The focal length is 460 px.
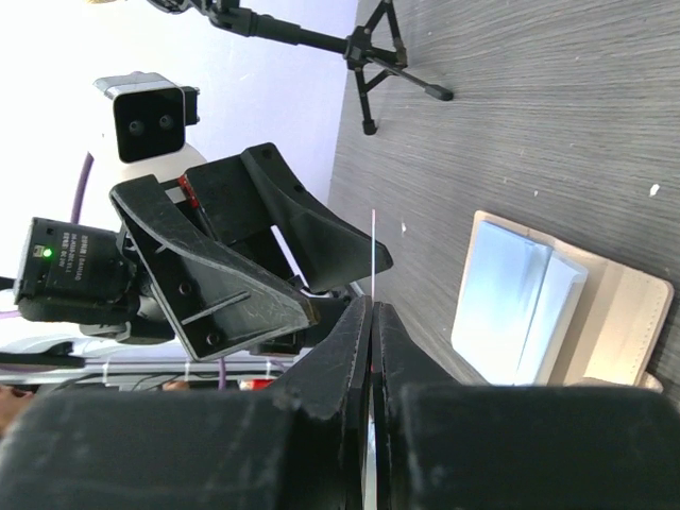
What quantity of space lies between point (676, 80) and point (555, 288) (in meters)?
0.111

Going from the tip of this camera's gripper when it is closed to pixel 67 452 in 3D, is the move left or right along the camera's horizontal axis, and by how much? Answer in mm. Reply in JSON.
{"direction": "left", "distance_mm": 29}

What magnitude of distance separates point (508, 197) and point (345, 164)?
401 millimetres

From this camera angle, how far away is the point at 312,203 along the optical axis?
0.272 meters

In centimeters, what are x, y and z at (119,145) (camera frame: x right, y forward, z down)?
(-12.2, 26.5, -6.1)

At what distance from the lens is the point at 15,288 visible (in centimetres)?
29.2

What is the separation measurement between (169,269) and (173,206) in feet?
0.105

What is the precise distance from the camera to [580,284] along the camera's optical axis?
0.743 feet

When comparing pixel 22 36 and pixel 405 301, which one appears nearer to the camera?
pixel 405 301

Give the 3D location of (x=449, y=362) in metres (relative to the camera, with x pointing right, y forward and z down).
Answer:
(0.087, 0.355, 0.085)

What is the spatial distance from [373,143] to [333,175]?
0.604 ft

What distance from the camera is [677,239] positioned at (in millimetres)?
182

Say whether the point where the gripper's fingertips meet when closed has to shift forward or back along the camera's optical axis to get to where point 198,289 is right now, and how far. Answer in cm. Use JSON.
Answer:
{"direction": "forward", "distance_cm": 9.5}

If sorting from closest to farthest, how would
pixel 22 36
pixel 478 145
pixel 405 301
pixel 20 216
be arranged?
pixel 478 145 → pixel 405 301 → pixel 22 36 → pixel 20 216

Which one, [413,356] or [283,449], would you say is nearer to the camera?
[283,449]

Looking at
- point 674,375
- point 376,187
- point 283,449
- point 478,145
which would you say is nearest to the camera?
point 283,449

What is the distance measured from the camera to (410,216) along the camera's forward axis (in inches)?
17.57

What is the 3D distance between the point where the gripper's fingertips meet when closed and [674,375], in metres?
0.136

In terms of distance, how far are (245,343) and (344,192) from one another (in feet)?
1.531

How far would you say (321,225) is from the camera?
0.849 feet

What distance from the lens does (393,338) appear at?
103 millimetres

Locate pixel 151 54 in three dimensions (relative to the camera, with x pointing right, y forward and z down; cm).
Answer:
(-27.4, 69.3, -29.3)

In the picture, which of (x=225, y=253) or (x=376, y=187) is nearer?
(x=225, y=253)

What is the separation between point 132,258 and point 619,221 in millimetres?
291

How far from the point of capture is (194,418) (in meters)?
0.034

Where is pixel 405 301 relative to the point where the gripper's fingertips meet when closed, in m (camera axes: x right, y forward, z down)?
(0.054, 0.294, 0.027)

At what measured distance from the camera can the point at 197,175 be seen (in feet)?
0.893
